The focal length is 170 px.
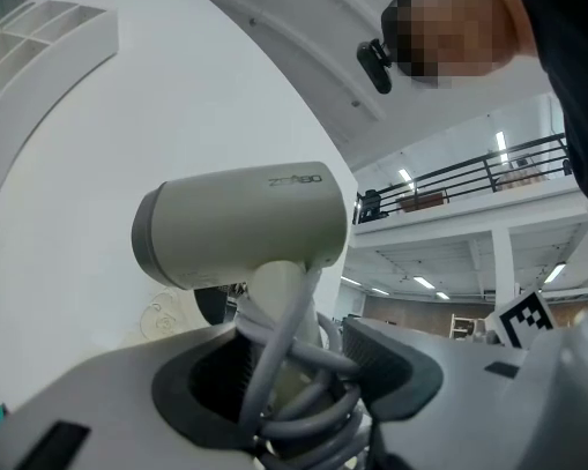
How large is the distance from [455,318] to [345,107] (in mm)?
6970

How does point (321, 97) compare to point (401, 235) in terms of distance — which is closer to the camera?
point (401, 235)

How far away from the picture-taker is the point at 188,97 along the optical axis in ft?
1.98

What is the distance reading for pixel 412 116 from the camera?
2972 millimetres

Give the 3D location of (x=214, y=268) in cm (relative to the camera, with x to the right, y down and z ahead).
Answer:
(-4.9, 2.0, 10.0)

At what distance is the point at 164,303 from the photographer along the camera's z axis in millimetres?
469

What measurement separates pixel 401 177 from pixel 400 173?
114 millimetres

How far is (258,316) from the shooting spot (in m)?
0.09

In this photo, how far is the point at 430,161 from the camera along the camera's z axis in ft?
12.24

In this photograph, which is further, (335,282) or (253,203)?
(335,282)

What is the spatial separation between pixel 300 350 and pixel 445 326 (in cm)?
700.2

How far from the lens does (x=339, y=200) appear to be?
10.1 centimetres

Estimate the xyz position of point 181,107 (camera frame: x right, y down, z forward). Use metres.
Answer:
(-0.490, -0.550, 0.584)

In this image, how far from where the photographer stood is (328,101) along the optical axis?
11.946 feet

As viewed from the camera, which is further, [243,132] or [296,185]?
[243,132]

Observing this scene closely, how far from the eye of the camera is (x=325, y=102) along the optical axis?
3.70 metres

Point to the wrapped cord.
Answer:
[296,404]

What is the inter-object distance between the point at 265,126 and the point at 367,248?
3.06 m
